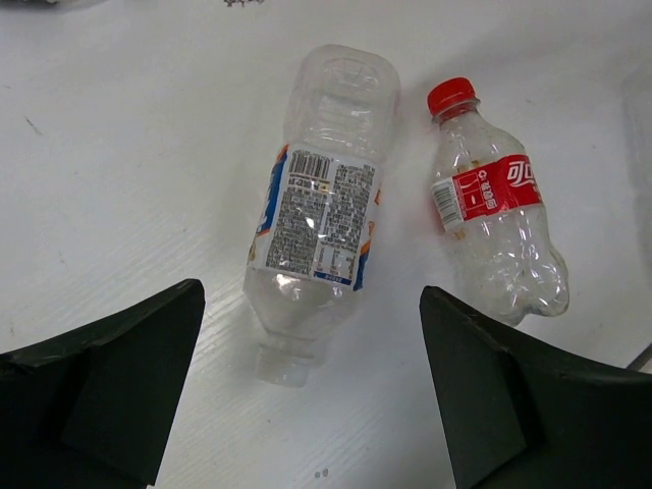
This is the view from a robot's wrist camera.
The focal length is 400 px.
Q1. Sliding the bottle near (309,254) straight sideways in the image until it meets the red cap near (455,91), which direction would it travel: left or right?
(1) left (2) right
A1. 2

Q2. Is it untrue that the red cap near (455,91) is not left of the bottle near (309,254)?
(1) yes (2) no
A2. 2

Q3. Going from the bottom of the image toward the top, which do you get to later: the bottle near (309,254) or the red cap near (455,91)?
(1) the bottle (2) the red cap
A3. 2

